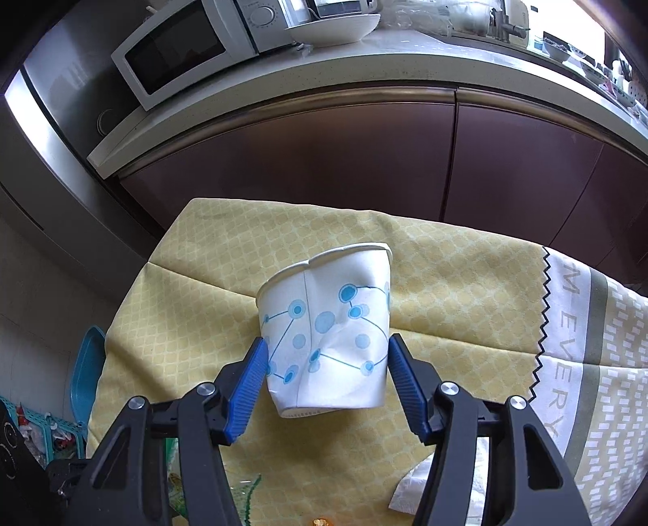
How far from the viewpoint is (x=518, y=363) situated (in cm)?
11.3

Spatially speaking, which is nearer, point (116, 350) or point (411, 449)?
point (411, 449)

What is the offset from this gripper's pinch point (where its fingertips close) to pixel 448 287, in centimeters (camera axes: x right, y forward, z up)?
(7.6, 1.5, 3.2)

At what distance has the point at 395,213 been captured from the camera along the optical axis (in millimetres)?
467

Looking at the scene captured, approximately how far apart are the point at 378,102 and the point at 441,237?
0.798 ft

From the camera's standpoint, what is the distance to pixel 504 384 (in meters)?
0.111

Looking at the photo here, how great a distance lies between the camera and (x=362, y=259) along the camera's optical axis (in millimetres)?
118

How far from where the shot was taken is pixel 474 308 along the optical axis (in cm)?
13.3

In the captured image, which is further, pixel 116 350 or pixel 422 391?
pixel 116 350

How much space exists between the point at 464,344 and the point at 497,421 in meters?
0.072

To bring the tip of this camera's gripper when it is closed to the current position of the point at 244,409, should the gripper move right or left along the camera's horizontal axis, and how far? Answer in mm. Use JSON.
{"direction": "left", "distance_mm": 32}

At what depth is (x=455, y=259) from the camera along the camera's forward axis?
14.9 cm

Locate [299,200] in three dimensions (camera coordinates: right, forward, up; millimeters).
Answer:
(-52, 467, 157)

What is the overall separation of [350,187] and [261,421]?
39.8cm

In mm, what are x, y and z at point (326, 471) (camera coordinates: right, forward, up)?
(0, 113, -111)

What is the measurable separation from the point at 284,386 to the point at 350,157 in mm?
364

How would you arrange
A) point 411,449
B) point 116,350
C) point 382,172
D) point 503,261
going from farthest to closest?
1. point 382,172
2. point 116,350
3. point 503,261
4. point 411,449

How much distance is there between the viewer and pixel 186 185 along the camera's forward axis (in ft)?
1.450

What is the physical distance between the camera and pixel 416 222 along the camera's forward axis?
17.3 cm

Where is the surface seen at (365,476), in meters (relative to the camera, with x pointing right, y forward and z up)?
(0.023, 0.108, -0.111)

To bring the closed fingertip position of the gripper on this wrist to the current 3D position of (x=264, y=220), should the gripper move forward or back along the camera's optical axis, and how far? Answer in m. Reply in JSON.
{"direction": "forward", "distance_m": 0.082}

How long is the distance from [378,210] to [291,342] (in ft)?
1.337

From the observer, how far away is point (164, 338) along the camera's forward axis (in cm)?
17.5

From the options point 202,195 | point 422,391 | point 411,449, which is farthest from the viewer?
point 202,195

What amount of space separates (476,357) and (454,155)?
339 millimetres

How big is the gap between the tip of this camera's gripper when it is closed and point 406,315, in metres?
0.052

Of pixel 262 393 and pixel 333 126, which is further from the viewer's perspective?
pixel 333 126
